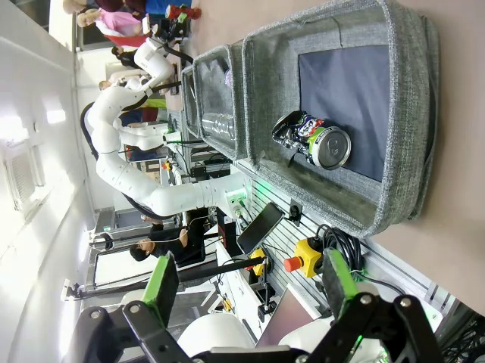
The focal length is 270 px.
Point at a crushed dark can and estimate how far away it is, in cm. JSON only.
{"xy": [323, 145], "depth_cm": 32.9}
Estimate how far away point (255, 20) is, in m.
0.523
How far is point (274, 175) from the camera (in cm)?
41.7
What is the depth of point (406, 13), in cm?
17.5
